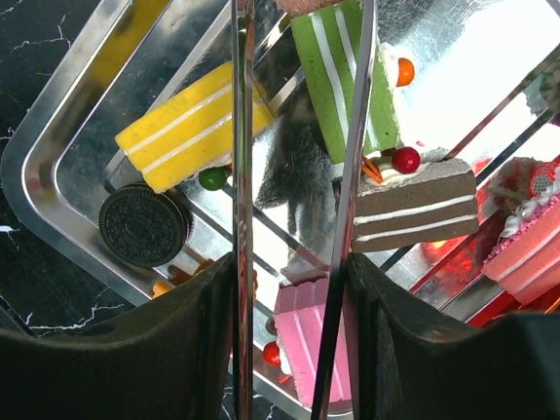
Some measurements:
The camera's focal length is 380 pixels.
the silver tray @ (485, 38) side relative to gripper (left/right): Right.
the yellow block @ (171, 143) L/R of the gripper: Left.
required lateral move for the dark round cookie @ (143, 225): Left.
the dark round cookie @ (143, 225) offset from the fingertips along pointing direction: 0.042m.
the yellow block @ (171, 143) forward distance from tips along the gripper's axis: 0.053m.
